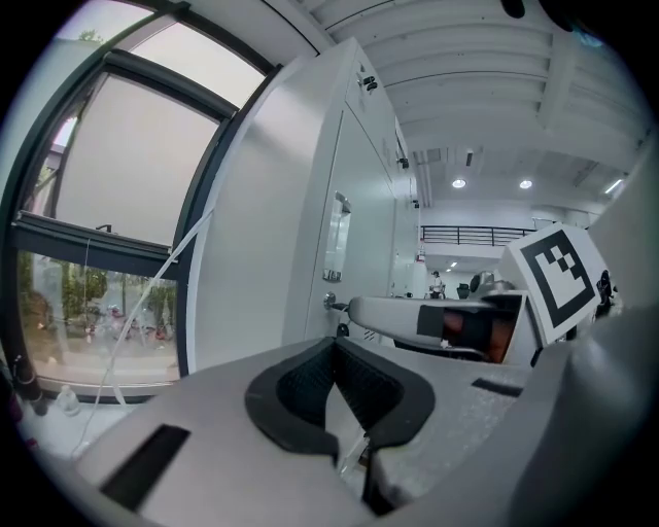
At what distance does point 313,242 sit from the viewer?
0.154 metres

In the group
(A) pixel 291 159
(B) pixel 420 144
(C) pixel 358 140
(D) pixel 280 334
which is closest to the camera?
(D) pixel 280 334

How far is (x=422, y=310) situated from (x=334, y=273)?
4.38 inches

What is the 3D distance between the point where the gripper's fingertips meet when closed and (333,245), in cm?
10.2

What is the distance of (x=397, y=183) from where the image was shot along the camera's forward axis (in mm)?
456

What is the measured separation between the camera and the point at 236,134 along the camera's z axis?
587 millimetres

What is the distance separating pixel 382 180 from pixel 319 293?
30.0 centimetres

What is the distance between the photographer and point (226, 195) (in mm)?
322

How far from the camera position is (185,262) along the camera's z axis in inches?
20.54

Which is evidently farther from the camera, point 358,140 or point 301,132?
point 358,140

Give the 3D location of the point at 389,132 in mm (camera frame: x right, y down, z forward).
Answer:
(187, -415, 391)

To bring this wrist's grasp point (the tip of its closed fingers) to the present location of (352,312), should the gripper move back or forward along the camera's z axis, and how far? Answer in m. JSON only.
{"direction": "forward", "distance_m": 0.024}

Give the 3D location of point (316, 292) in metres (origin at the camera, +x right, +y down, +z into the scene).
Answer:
(-0.015, 0.032, 0.162)

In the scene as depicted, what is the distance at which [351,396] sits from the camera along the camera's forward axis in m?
0.080

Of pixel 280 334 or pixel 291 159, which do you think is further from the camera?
pixel 291 159

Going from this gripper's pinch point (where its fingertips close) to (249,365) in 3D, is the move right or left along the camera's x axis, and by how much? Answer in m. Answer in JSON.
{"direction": "left", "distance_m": 0.048}

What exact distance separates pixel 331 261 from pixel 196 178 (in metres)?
0.812

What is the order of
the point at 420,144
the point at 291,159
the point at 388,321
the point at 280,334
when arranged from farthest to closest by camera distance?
the point at 420,144
the point at 291,159
the point at 280,334
the point at 388,321

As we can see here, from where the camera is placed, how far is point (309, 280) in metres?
0.153

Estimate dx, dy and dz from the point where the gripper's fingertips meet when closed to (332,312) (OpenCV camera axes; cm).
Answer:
(-0.7, 0.8, 7.7)

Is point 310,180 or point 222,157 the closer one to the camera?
point 310,180

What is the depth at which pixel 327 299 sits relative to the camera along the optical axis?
17.7 cm

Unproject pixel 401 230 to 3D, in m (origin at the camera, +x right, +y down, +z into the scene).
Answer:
(0.234, -0.108, 0.488)

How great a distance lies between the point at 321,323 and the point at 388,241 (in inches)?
10.91

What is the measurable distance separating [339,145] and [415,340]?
9.05 inches

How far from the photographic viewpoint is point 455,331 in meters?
0.075

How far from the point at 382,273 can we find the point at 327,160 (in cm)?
26.0
